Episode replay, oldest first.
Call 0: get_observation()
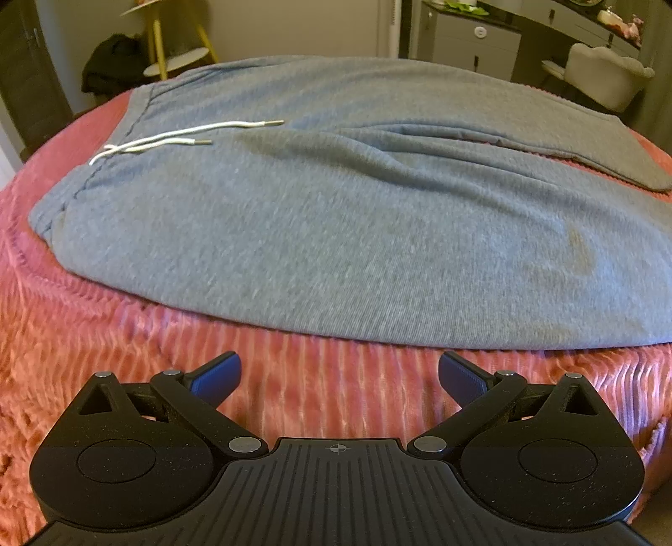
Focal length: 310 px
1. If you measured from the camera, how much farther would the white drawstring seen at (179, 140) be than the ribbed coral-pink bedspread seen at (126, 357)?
121 mm.
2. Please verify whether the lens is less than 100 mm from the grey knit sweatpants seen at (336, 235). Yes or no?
No.
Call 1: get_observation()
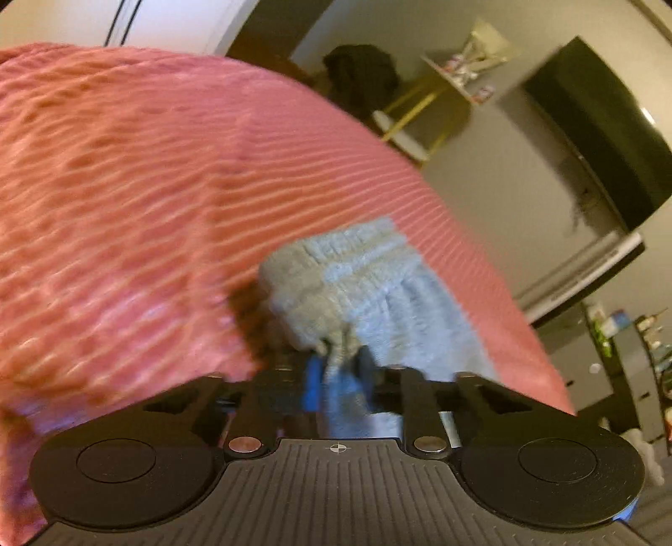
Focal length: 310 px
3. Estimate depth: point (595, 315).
1193 mm.
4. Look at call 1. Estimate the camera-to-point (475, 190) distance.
1590 mm.
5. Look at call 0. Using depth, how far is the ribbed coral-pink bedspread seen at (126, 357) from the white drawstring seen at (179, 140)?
244 mm.
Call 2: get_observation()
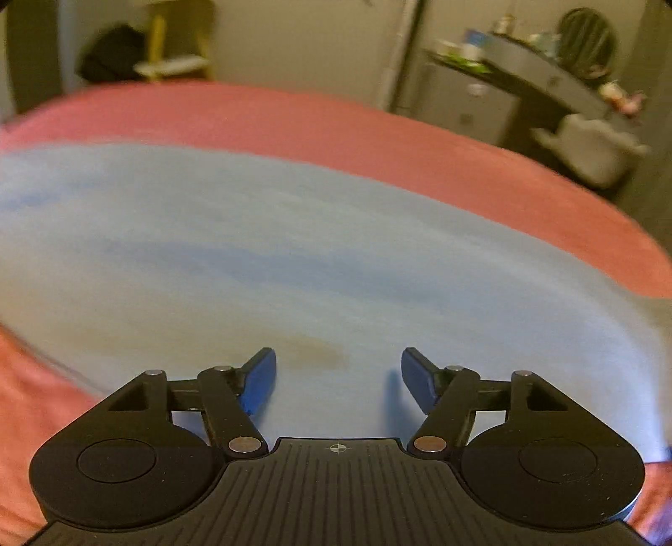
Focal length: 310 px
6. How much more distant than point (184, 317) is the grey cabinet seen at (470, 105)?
914 mm.
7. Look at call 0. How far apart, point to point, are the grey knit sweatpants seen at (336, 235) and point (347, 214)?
24 mm.
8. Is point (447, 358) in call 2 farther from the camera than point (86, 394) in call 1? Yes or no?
Yes.
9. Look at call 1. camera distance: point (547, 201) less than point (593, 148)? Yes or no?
No.
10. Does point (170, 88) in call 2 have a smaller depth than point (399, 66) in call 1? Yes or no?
Yes.
